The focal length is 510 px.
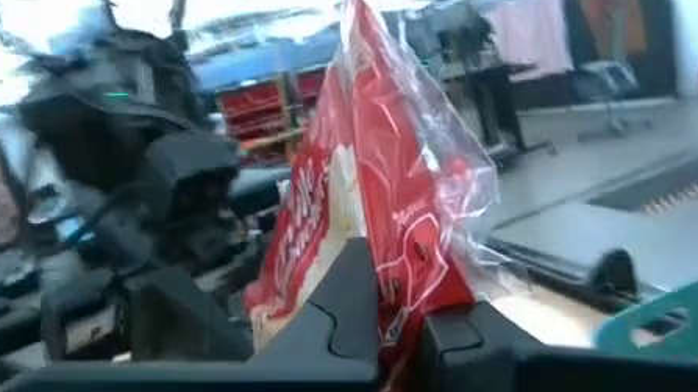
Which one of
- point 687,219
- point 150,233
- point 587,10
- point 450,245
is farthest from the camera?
point 587,10

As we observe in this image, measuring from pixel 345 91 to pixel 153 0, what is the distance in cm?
436.0

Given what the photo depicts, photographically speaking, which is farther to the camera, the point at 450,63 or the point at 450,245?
the point at 450,63

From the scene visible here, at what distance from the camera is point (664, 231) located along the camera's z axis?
2.672 meters

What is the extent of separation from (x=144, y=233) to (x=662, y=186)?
362.3 cm

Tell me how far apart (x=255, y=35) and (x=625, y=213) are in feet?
10.469

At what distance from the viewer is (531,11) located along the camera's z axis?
4693 millimetres

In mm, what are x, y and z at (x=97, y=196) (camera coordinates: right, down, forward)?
(-161, 0, 313)

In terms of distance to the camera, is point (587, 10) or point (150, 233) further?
point (587, 10)

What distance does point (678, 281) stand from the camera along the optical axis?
2.181 meters

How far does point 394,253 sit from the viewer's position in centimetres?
9.2

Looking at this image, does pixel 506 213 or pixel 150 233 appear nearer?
pixel 150 233

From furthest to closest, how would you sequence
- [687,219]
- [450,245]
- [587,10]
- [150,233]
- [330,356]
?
[587,10], [687,219], [150,233], [450,245], [330,356]

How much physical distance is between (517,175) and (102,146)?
4.377 meters

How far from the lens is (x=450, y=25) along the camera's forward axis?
4.701 meters

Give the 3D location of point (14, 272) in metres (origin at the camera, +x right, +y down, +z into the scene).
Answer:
(-0.647, 0.148, 0.942)

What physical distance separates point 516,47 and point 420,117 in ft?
16.822

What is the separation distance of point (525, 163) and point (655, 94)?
4.663ft

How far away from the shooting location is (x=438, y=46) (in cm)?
474.4

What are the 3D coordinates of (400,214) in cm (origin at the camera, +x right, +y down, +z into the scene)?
(0.9, 0.3, 9.3)

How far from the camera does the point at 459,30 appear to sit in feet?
15.463

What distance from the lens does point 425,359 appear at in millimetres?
69

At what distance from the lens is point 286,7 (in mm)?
4381
